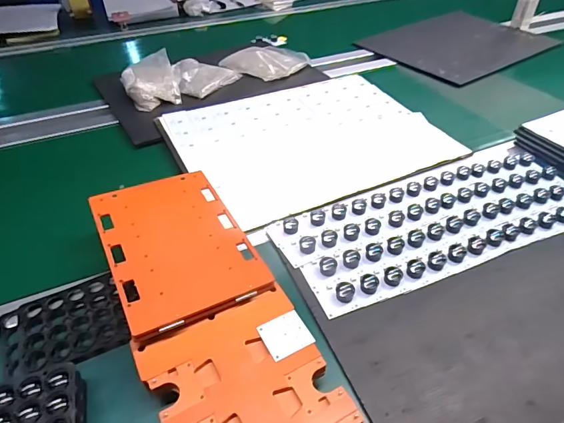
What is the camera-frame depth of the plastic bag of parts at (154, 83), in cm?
88.8
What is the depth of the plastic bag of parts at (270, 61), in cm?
100.2
